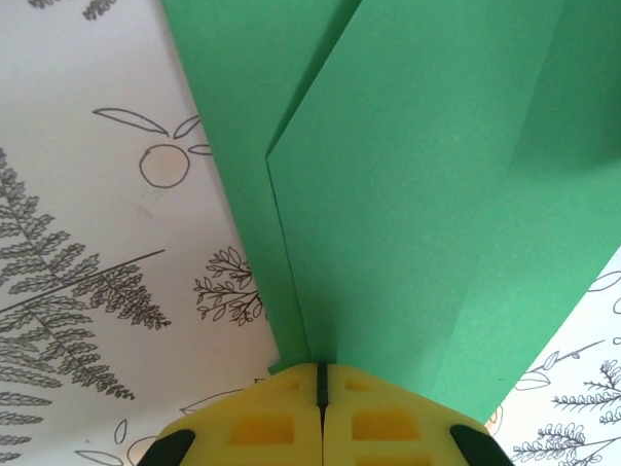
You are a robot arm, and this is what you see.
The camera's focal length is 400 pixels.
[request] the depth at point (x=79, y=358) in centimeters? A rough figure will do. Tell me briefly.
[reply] About 8 centimetres from the camera.
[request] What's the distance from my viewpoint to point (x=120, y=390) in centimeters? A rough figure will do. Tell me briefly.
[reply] 8 centimetres.
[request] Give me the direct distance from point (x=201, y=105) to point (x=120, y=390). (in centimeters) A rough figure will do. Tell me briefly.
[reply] About 6 centimetres.
